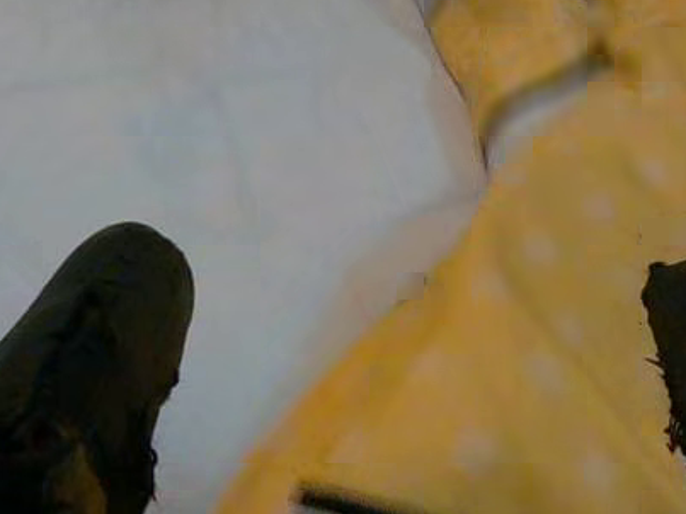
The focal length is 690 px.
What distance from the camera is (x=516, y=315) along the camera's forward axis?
196mm

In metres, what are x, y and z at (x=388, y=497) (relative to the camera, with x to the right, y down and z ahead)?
(0.012, 0.060, 0.174)

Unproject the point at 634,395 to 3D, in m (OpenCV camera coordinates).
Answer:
(0.081, 0.039, 0.191)

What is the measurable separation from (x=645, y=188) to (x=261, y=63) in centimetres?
21.2

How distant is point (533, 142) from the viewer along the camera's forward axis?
0.780 feet

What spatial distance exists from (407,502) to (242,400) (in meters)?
0.087

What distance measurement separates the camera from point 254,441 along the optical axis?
9.24 inches

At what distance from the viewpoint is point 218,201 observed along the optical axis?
29.4 cm

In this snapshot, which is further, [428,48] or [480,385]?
[428,48]

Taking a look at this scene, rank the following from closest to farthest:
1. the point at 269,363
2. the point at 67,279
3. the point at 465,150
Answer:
the point at 67,279
the point at 269,363
the point at 465,150

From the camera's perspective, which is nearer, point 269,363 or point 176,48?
point 269,363

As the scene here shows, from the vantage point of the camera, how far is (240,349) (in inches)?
9.95

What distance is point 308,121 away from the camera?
32.9cm

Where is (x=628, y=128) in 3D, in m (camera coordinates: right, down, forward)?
(0.104, -0.047, 0.243)

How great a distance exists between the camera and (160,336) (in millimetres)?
89

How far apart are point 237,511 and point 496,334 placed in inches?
3.58

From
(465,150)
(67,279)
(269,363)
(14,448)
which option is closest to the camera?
(14,448)

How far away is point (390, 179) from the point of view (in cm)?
30.4

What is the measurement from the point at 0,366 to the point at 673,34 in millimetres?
309

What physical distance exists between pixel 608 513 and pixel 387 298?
0.372ft

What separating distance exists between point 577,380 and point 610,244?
5.0 centimetres

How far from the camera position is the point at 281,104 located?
33.7cm

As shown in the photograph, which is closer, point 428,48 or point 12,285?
point 12,285
